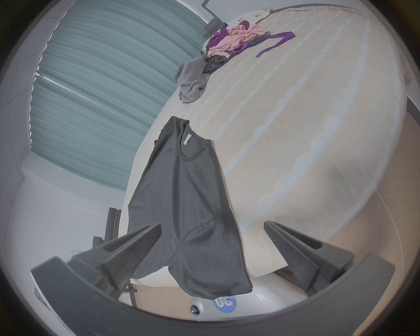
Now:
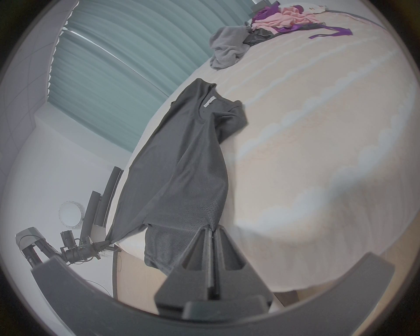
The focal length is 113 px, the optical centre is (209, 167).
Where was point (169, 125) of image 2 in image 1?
[157, 162]
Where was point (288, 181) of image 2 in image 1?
[249, 193]
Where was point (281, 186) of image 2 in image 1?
[246, 197]
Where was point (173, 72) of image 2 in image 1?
[146, 105]
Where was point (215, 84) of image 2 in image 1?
[188, 121]
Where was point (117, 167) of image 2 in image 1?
[112, 207]
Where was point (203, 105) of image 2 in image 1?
[183, 143]
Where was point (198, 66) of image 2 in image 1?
[168, 95]
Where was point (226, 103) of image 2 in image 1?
[200, 141]
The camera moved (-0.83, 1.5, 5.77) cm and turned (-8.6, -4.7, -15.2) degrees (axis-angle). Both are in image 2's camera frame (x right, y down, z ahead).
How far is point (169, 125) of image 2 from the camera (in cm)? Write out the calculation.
In image 1: (157, 162)
Lens distortion: small
Corrected for the turn = (157, 162) rotated by (8.6, 4.7, 15.2) degrees = (172, 133)
Disparity in y = 133 − 125 = 8 px, too small to triangulate
Depth by eye ≈ 36.0 cm
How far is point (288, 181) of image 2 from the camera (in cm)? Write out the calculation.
In image 1: (249, 193)
Lens distortion: too large to triangulate
Depth by eye ≈ 7.8 cm
